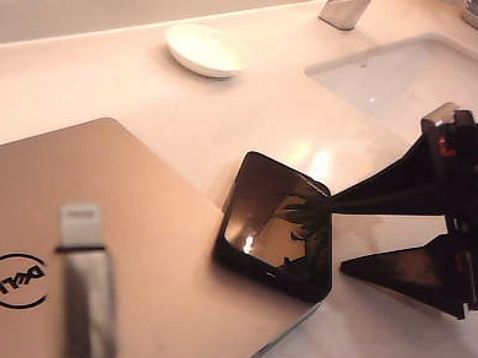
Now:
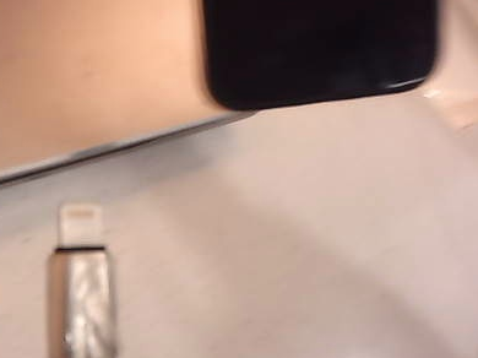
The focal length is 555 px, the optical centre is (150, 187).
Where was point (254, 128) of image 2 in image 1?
[320, 322]
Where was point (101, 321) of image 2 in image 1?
moved
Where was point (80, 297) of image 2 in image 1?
moved
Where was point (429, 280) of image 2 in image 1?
out of view
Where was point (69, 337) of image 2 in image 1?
moved
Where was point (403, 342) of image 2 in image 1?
out of view
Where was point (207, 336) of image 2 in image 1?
out of view
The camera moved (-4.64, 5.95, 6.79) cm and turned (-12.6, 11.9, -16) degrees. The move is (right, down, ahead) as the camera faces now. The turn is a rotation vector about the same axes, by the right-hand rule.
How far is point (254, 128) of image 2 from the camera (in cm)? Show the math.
In image 1: (320, 322)
Lens distortion: small
With the camera's turn undone = (320, 322) rotated by (12.6, -11.9, 16) degrees = (173, 219)
Parallax in y = 219 - 128 = 91 px
Pixels from centre = 219 - 187 = 32 px
Depth = (focal length * move down - pixels from centre * move ahead) / parallax = (555 * 5.95 - 32 * 6.79) / 91 = (3302.25 - 217.28) / 91 = 3084.97 / 91 = 33.9 cm
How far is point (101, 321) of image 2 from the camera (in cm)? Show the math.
In image 1: it moved, so can't triangulate
Depth by eye ~ 9.4 cm
